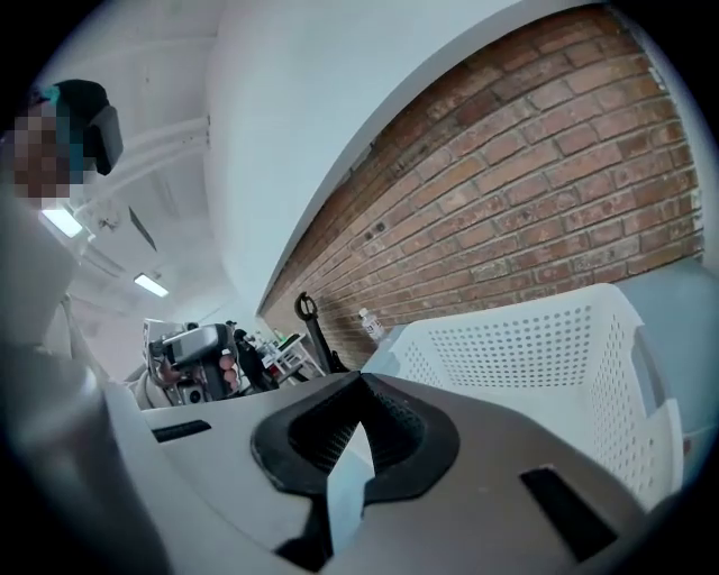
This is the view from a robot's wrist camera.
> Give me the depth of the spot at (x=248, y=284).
Roughly 87.6 in from the viewpoint.
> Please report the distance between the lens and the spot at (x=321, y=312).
54.8 in or so.
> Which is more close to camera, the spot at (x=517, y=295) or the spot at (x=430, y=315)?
The nearer one is the spot at (x=517, y=295).
